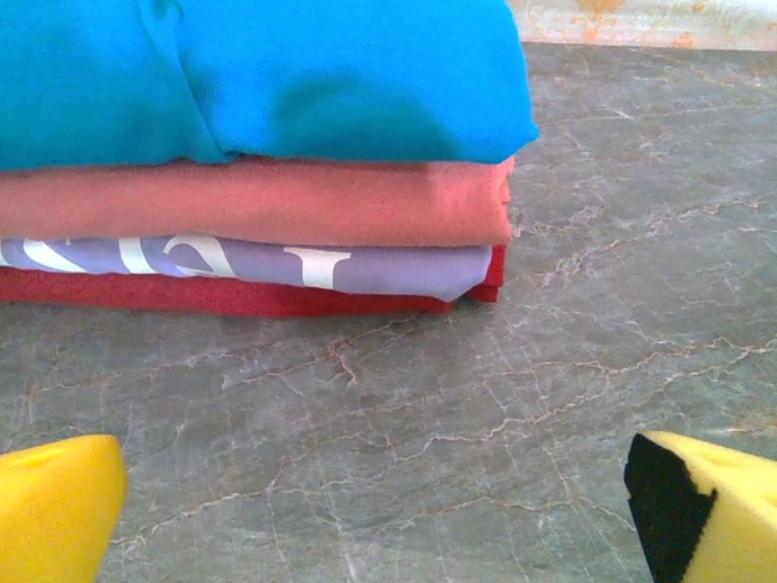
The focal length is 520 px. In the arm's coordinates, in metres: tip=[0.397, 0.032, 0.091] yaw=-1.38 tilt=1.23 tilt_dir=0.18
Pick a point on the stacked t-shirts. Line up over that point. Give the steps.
Stacked t-shirts: pixel (214, 203)
Spot straight below the gripper: (368, 577)
Offset right in the picture: about -0.046 m
Offset up in the picture: about 0.081 m
Picture right, in the arm's axes = (cos(yaw), sin(yaw)) = (cos(-1.38), sin(-1.38)) = (0.190, -0.982)
Picture up, in the arm's axes = (-sin(yaw), cos(yaw)) = (0.982, 0.190)
Move = offset right * picture right + offset up * picture up = -0.046 * (0.190, -0.982) + 0.081 * (0.982, 0.190) = (0.071, 0.061) m
Goal = tip + move = (0.397, 0.032) + (0.071, 0.061) = (0.468, 0.093) m
Length of the move = sqrt(0.071^2 + 0.061^2) = 0.094 m
Lined up before the move (within 0.02 m)? 0.094 >= 0.02, so no
